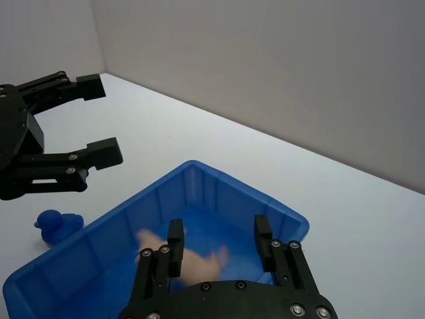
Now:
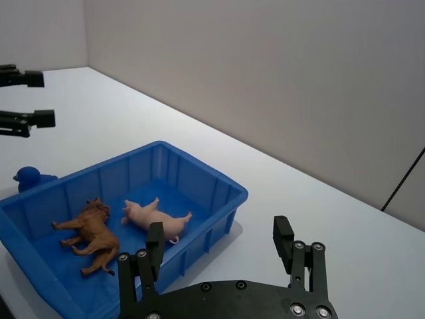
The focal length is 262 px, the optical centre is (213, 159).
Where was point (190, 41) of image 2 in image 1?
[211, 31]
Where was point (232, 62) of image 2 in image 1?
[263, 48]
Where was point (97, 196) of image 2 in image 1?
[126, 238]
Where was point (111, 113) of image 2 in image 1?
[135, 124]
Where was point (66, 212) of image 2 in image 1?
[94, 264]
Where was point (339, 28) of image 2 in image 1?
out of view
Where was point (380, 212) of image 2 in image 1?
out of view
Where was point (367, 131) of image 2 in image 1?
out of view
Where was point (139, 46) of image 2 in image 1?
[156, 45]
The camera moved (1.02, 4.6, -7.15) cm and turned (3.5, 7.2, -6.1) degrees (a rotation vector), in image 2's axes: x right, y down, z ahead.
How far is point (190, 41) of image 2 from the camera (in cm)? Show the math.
In image 1: (211, 31)
Lens distortion: small
With the camera's turn undone = (211, 31) rotated by (-3.5, -7.2, 6.1) degrees = (191, 48)
Disparity in y = 48 - 41 = 7 px, too small to triangulate
Estimated depth ≈ 60.1 cm
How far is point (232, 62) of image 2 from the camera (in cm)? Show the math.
In image 1: (263, 48)
Lens distortion: small
With the camera's turn undone = (263, 48) rotated by (-3.5, -7.2, 6.1) degrees = (239, 72)
Disparity in y = 72 - 62 = 10 px
Pixels from centre = 72 - 159 = -87 px
Depth = (focal length * move down - pixels from centre * move ahead) / disparity = (262 * 4.6 - (-87) * (-7.15)) / 10 = (1205.2 - 622.05) / 10 = 583.15 / 10 = 58.3 cm
